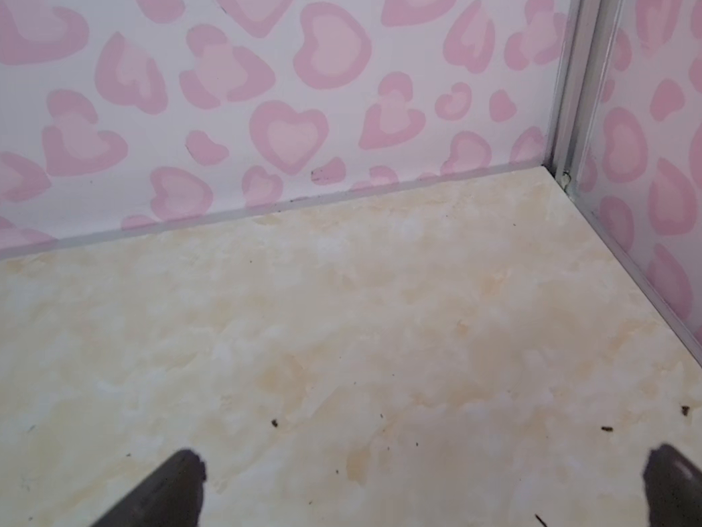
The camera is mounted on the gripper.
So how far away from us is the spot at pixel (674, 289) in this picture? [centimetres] 37.3 cm
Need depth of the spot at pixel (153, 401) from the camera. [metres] 0.333 m
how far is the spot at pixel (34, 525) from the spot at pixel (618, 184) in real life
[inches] 19.8 in
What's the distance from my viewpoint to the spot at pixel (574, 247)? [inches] 14.7 in
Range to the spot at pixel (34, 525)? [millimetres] 291 mm
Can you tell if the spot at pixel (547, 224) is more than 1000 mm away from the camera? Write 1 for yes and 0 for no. 0
